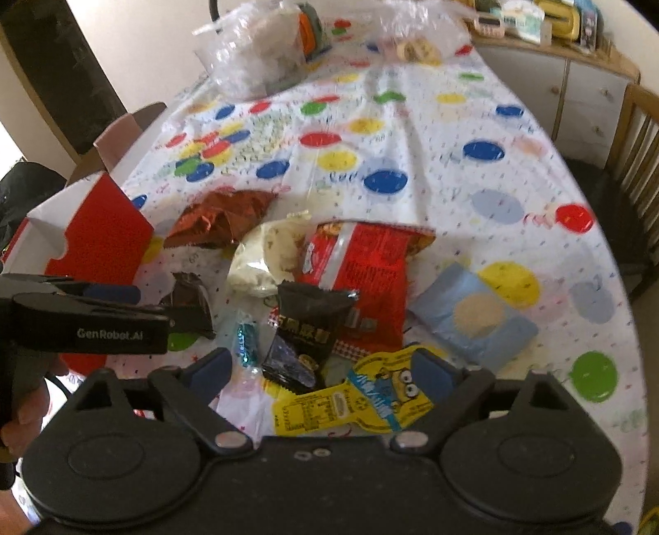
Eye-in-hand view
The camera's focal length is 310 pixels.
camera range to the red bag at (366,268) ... 21 centimetres
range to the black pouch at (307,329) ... 18 centimetres
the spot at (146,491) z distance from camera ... 4 centimetres
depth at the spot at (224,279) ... 28 centimetres
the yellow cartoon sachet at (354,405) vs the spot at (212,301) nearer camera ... The yellow cartoon sachet at (354,405)
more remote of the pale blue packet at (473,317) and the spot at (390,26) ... The spot at (390,26)
